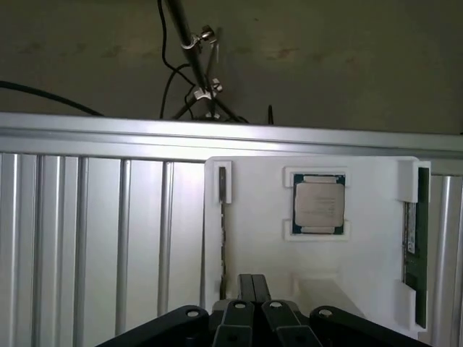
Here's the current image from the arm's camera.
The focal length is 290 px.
Q1. Can you estimate how wide the processor chip at [319, 193] actually is (centimetres)?
A1. 4.3

